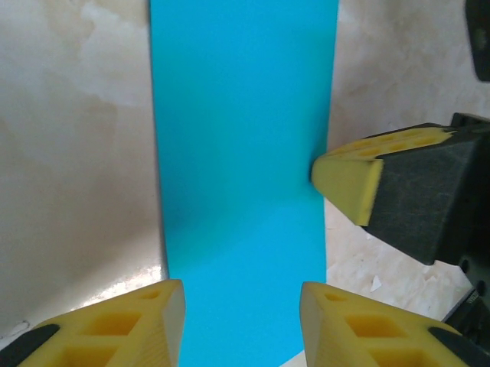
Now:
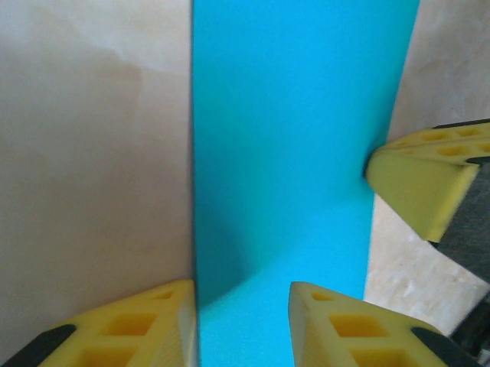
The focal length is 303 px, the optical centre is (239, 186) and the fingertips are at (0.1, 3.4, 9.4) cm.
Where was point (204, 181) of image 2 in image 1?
[169, 185]
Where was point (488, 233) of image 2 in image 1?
[399, 214]
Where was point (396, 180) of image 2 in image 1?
[331, 180]
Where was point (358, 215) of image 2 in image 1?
[310, 214]
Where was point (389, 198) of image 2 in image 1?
[328, 196]
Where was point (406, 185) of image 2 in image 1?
[338, 183]
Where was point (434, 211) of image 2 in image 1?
[359, 199]
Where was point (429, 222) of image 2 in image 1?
[358, 209]
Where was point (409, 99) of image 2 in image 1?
[346, 116]
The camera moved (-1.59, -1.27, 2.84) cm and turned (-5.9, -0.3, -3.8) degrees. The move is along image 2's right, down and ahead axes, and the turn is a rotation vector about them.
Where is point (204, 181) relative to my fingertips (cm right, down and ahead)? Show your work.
Match in image 1: (169, 185)
Lens distortion: small
Without the rotation = (169, 185) rotated by (5.9, 0.3, 3.8) degrees = (171, 149)
Parallax in x = 171 − 204 = -33 px
Pixels from centre = 171 − 239 = -68 px
Depth = (focal length × move right − pixels from centre × move ahead) ÷ parallax = (303 × (-1.59) − (-68) × 2.84) ÷ (-33) = (-481.77 − (-193.12)) ÷ (-33) = -288.65 ÷ (-33) = 8.7 cm
Right of the camera = (x − centre x) × depth ÷ focal length = (204 − 239) × 8.7 ÷ 303 = -1.0 cm
Down from the camera = (y − centre y) × depth ÷ focal length = (181 − 186) × 8.7 ÷ 303 = -0.1 cm
From the fingertips = (right, down, depth) − fingertips = (-1.0, -0.1, 8.7) − (0.1, 3.4, 9.4) = (-1.1, -3.5, -0.7) cm
Between the fingers? no
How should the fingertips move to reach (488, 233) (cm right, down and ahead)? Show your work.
Match in image 1: (399, 214)
Lens distortion: small
Without the rotation = (399, 214) rotated by (5.9, 0.3, 3.8) degrees = (399, 193)
Parallax in x = 399 − 488 = -89 px
Pixels from centre = 399 − 239 = 160 px
Depth = (focal length × move right − pixels from centre × move ahead) ÷ parallax = (303 × (-1.59) − 160 × 2.84) ÷ (-89) = (-481.77 − 454.4) ÷ (-89) = -936.17 ÷ (-89) = 10.5 cm
Right of the camera ≈ 8.8 cm
Down from the camera ≈ 1.7 cm
From the fingertips = (right, down, depth) − fingertips = (8.8, 1.7, 10.5) − (0.1, 3.4, 9.4) = (8.7, -1.7, 1.1) cm
Between the fingers? no
